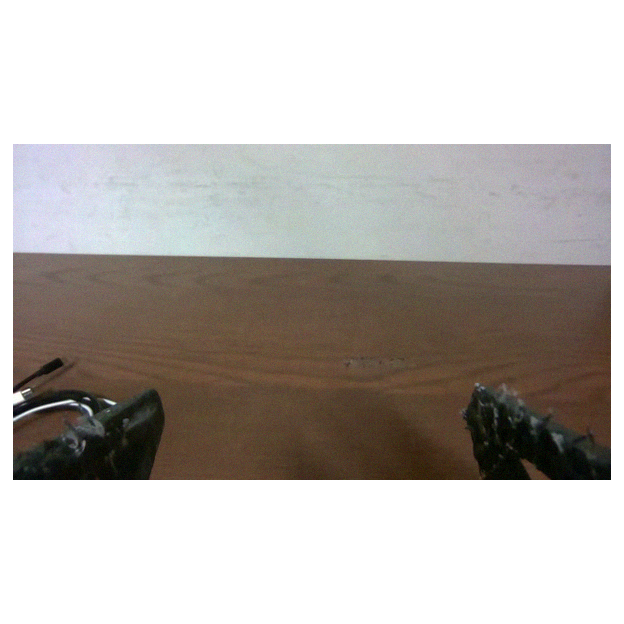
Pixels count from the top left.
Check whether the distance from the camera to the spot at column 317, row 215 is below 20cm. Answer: no
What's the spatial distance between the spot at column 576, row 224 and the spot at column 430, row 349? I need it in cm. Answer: 43.2
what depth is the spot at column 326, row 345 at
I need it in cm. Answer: 38.5
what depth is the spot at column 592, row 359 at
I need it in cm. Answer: 35.8
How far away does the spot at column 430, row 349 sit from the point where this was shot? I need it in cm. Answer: 37.5
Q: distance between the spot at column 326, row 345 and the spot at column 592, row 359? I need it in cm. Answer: 31.7
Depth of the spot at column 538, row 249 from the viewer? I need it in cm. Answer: 57.7
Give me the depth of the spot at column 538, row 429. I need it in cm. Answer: 6.7
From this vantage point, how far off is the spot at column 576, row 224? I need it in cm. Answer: 54.8
